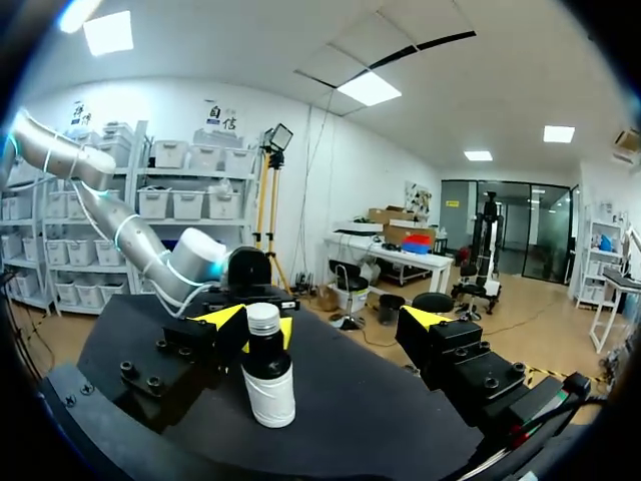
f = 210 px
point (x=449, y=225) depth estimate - 4.76 meters
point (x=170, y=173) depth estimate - 1.32 meters
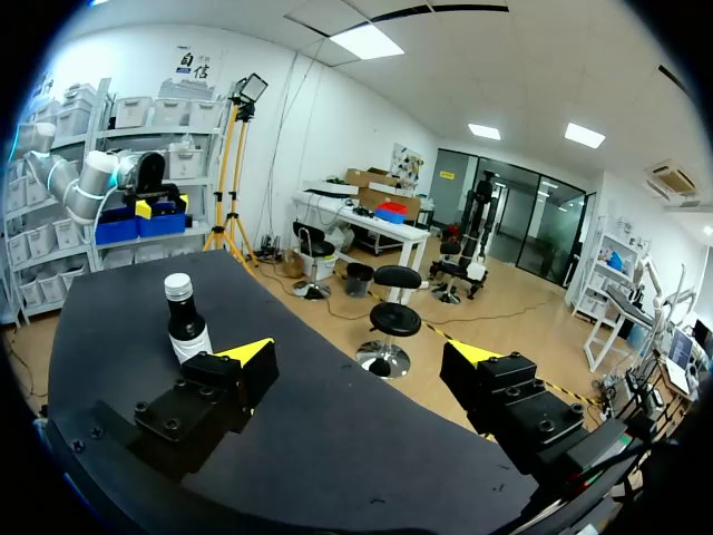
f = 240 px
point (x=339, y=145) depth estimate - 2.92 meters
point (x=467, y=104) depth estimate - 2.53 meters
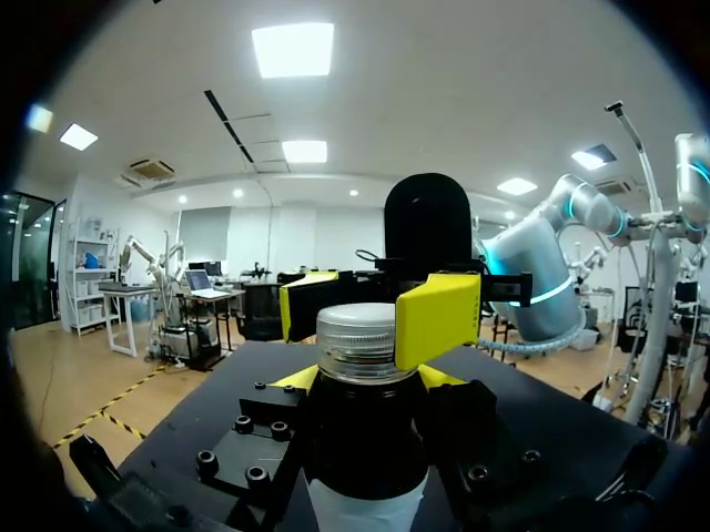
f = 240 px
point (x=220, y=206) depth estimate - 3.88 meters
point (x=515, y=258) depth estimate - 0.25 meters
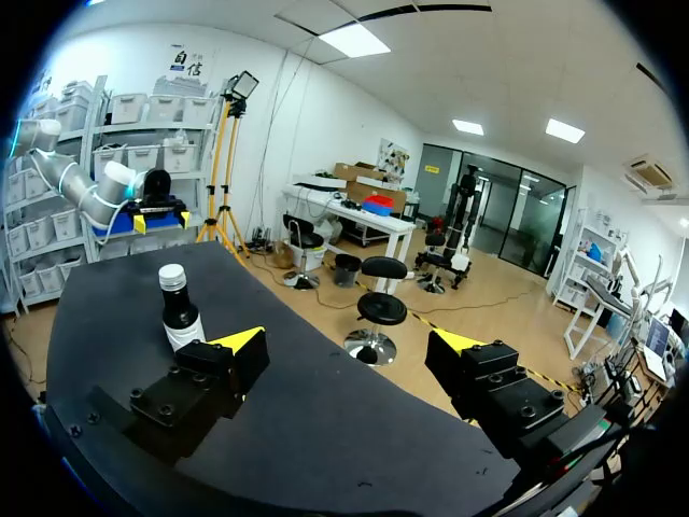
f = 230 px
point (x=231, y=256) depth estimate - 0.73 meters
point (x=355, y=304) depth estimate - 1.96 meters
